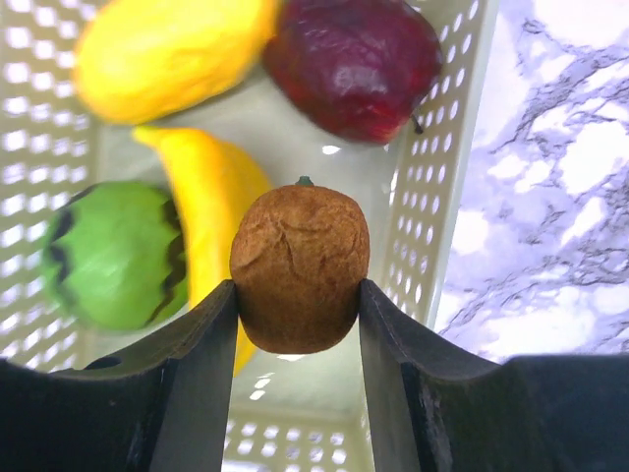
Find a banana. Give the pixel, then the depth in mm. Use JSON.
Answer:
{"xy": [211, 206], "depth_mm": 183}

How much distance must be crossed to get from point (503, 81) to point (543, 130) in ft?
0.14

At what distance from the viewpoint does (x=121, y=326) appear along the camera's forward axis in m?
0.19

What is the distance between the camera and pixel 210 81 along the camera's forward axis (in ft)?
0.65

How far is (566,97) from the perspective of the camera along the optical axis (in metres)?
0.25

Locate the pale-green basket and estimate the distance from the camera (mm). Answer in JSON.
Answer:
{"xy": [441, 187], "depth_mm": 182}

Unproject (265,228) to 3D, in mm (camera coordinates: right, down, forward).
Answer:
(-17, -3, 127)

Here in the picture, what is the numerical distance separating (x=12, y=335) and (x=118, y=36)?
6.14 inches

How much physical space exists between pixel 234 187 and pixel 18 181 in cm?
10.2

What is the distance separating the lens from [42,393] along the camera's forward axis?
4.2cm

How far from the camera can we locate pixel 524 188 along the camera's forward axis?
0.26 meters

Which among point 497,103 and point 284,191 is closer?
point 284,191

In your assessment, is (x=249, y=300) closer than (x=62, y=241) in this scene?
Yes

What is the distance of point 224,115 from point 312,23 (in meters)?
0.09

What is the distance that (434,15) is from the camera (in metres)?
0.22

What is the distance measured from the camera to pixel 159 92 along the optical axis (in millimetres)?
194

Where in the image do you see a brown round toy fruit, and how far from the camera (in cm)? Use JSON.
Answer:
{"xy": [300, 261], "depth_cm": 12.7}

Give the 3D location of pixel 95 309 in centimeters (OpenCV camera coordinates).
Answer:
(-10.5, 3.4, 18.1)

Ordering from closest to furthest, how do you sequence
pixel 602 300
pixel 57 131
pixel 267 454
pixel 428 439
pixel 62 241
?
pixel 428 439, pixel 62 241, pixel 57 131, pixel 267 454, pixel 602 300

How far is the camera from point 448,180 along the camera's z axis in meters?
0.17
